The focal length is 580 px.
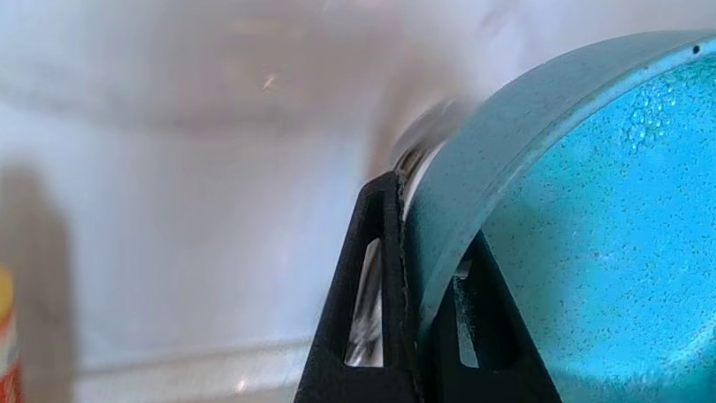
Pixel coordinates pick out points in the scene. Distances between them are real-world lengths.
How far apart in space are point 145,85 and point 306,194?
15.5 cm

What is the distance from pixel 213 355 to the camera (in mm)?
518

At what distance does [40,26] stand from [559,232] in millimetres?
355

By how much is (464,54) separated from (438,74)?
2.8cm

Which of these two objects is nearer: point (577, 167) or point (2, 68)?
point (577, 167)

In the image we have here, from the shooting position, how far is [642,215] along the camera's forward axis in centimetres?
15.4

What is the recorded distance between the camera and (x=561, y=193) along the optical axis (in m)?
0.152

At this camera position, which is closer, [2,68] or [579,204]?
[579,204]

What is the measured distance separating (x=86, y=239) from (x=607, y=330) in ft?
1.262

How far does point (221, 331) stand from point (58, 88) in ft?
0.798

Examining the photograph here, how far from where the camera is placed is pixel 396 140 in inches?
18.58

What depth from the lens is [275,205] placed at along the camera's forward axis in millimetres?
482

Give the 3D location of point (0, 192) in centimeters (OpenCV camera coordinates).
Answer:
(-24.9, -0.7, 39.5)

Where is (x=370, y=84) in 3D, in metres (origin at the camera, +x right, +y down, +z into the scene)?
(0.010, -0.095, 0.473)

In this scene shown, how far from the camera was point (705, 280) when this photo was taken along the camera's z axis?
0.515 feet

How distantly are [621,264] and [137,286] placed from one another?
1.302ft

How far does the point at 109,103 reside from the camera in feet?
1.317

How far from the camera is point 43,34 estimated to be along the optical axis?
1.214ft

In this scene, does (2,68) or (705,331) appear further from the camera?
(2,68)

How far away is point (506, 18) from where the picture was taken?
50.1 centimetres

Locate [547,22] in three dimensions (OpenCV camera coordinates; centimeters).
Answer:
(16.9, -16.0, 52.0)
